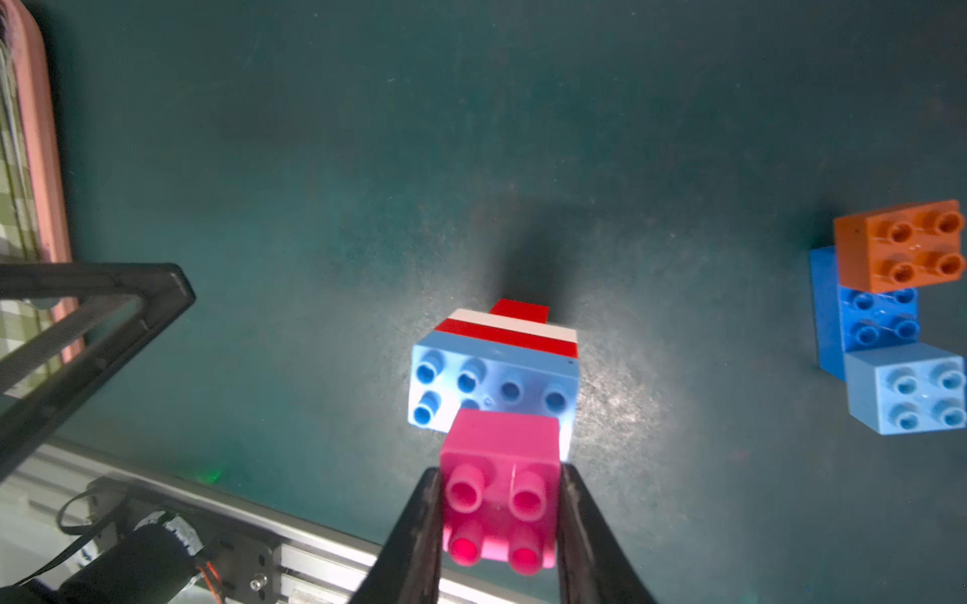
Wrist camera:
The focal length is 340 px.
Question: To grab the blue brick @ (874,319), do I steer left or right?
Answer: right

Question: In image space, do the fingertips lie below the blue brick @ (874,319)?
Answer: yes

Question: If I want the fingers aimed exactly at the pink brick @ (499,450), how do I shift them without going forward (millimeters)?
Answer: right 3 millimetres, up 19 millimetres

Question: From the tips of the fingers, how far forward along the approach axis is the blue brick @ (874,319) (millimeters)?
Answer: 82 millimetres

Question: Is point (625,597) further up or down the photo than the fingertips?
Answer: down

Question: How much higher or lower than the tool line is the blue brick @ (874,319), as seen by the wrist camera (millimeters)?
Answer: up 5 millimetres

